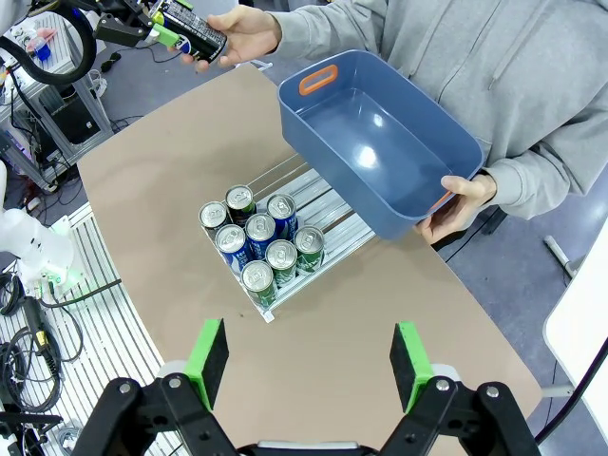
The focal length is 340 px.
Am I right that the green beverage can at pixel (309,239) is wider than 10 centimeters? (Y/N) N
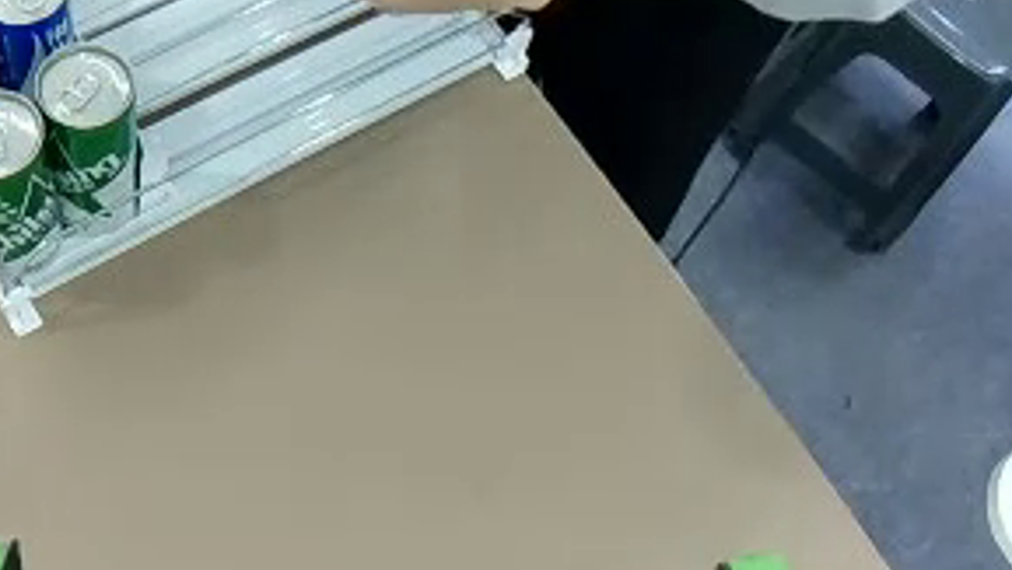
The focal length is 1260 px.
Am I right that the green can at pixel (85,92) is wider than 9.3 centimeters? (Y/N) N
